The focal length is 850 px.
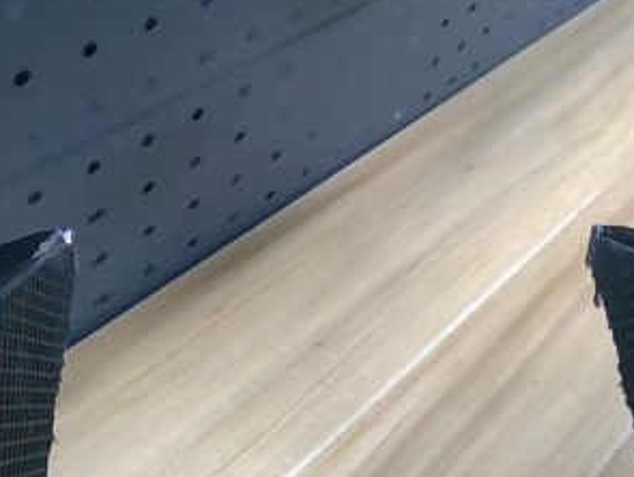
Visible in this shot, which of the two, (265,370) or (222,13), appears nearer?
(222,13)

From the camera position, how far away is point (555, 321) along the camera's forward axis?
0.38m

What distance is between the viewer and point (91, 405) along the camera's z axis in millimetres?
320

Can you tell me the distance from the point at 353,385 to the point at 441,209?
0.12m

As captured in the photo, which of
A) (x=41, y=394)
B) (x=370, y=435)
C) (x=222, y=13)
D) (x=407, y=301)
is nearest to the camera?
(x=41, y=394)

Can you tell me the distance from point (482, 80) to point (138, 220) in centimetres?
25.8

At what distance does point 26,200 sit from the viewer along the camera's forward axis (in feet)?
0.88

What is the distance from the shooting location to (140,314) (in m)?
0.35

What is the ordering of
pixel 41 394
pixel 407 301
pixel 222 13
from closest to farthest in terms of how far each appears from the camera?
pixel 41 394 → pixel 222 13 → pixel 407 301

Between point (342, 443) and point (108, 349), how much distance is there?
9.9 cm

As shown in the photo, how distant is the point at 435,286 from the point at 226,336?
98 mm

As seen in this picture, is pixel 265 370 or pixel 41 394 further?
pixel 265 370

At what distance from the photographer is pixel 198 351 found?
34.3cm

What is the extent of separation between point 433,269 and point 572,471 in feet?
0.35

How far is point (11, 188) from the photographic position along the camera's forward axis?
259 mm

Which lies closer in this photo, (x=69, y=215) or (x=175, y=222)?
(x=69, y=215)

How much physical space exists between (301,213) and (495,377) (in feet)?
0.38

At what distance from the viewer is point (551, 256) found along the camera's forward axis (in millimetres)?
408

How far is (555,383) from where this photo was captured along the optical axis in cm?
35.7

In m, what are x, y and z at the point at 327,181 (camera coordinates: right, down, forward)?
(0.005, -0.029, 0.423)

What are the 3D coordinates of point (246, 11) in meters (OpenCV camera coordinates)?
(-0.025, -0.081, 0.297)

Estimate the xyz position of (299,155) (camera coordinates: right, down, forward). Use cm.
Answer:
(-0.8, -3.8, 39.2)

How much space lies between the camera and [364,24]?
1.210 feet
